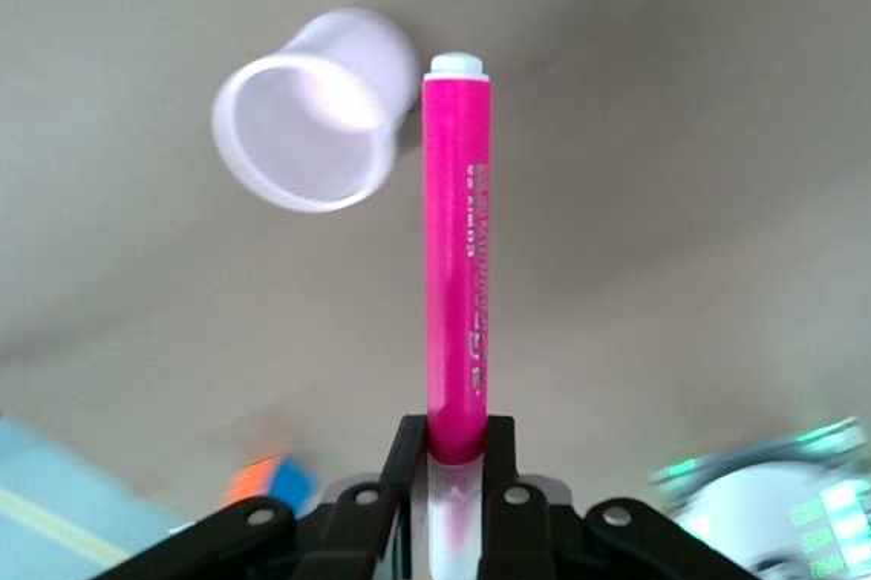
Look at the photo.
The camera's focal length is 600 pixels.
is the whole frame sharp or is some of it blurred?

The item in the gripper is fairly sharp, but the background is blurred.

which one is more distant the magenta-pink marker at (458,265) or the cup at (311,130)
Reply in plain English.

From the camera's viewpoint, the farther of the magenta-pink marker at (458,265) and the cup at (311,130) is the cup.

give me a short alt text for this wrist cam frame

A black gripper holds a bright pink marker upright, with a blurry tabletop scene behind it.

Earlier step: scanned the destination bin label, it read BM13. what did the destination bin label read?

The destination bin label read BM13.

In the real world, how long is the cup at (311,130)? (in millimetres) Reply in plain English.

The longest measurement of the cup at (311,130) is around 130 mm.

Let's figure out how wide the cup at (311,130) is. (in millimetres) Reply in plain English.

In reality, the cup at (311,130) is 87 mm wide.

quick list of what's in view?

pink marker, black gripper fingers, white cup, orange and blue block, light blue item with a pale stripe, whitish item with green glints

